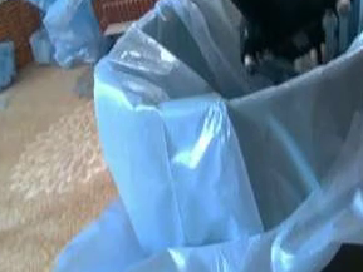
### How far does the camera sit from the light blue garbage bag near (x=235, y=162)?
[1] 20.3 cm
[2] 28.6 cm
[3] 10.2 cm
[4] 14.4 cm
[1] 20.3 cm

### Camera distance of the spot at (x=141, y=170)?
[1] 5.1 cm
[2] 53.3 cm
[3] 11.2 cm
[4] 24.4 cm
[4] 24.4 cm

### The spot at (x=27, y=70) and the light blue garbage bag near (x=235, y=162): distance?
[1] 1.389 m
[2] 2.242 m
[1] 1.389 m

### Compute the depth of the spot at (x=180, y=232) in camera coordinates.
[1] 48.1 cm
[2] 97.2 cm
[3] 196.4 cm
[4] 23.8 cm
[4] 23.8 cm

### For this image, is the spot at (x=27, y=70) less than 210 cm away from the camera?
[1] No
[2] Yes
[2] Yes

